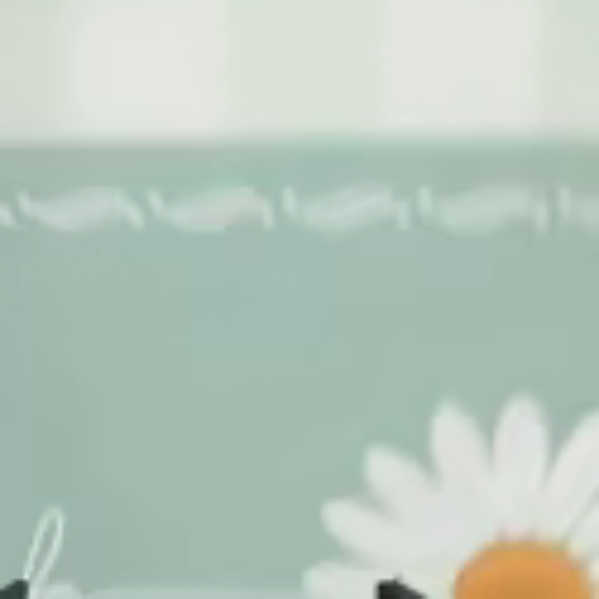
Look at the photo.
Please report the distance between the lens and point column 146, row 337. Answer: about 300 millimeters
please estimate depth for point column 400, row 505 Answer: about 304 millimeters
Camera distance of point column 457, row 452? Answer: about 302 millimeters
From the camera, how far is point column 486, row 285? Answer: about 297 millimeters
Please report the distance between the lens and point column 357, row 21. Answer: about 291 millimeters
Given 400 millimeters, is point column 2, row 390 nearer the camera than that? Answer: yep
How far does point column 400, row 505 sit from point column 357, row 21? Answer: about 129 millimeters
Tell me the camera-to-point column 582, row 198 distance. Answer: about 295 millimeters
